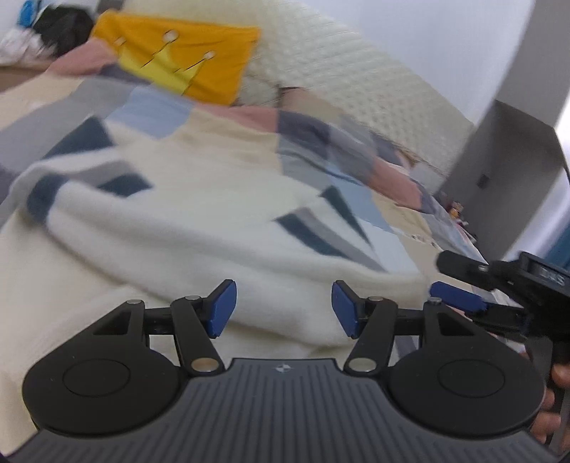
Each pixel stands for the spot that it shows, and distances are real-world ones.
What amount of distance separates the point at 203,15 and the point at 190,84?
34.3 centimetres

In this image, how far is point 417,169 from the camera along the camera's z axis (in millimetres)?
1187

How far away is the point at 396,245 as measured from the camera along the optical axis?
591 millimetres

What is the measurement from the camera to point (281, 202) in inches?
16.95

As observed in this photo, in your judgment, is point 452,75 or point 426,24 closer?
point 426,24

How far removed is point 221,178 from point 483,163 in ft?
5.152

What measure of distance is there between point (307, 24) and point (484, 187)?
4.644 ft

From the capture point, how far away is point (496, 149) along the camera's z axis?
1198mm

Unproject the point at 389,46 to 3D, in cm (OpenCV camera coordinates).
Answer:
(47.5, -79.6, 94.6)

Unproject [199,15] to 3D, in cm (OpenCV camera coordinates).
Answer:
(-31.7, -77.6, 73.6)

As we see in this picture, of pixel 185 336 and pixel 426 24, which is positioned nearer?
pixel 185 336

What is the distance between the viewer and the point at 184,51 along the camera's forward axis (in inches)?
27.55

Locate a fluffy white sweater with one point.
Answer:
(200, 228)

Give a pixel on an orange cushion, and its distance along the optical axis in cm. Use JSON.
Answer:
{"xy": [185, 61], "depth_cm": 70.7}

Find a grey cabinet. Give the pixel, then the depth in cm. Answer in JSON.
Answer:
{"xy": [506, 171], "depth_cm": 121.4}

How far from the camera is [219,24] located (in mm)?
726

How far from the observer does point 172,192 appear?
0.347 meters

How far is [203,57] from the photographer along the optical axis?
72.5cm

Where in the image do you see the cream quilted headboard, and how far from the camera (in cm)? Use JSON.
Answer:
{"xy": [321, 68], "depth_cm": 92.1}

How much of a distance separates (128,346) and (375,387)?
0.066 meters

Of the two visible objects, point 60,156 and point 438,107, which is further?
point 438,107

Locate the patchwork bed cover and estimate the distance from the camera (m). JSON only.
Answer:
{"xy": [228, 139], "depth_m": 0.610}
